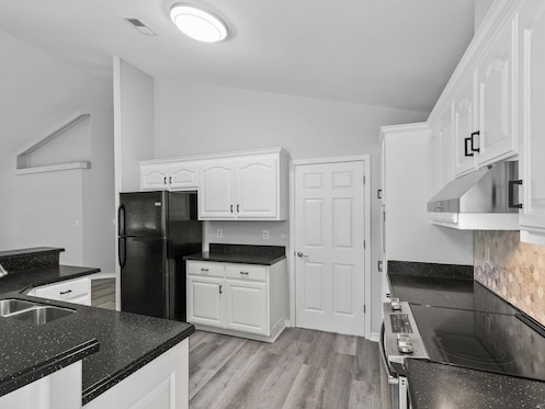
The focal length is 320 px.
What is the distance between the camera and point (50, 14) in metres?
2.96

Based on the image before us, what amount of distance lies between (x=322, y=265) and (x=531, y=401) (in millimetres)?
2815

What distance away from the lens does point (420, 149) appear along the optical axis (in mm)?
2693

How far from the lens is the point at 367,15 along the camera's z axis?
1841 millimetres

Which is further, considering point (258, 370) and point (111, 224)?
point (111, 224)

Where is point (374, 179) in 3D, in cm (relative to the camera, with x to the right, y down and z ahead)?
(109, -27, 361)

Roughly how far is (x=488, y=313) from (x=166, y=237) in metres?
2.88

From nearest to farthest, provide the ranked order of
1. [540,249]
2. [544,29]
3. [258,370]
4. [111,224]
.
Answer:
[544,29] → [540,249] → [258,370] → [111,224]

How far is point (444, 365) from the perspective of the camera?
1.19 metres

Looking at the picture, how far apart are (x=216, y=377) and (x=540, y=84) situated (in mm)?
2759

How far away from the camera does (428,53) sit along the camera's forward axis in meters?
2.23

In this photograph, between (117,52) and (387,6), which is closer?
(387,6)

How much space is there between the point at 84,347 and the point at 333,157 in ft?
10.8

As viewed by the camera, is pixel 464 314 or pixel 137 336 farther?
pixel 464 314

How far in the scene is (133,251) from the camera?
3.68 m

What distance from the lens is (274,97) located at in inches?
156

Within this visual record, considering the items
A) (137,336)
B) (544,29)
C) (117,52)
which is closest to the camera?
(544,29)

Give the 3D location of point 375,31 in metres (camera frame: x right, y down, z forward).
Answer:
(0.61, -1.03, 1.99)

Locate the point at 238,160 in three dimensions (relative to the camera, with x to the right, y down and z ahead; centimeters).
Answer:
(-40, -50, 370)

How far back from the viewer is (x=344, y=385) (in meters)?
2.64

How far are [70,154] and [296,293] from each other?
18.2 feet

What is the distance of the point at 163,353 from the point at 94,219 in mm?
5972

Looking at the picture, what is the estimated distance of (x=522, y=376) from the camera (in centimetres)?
111
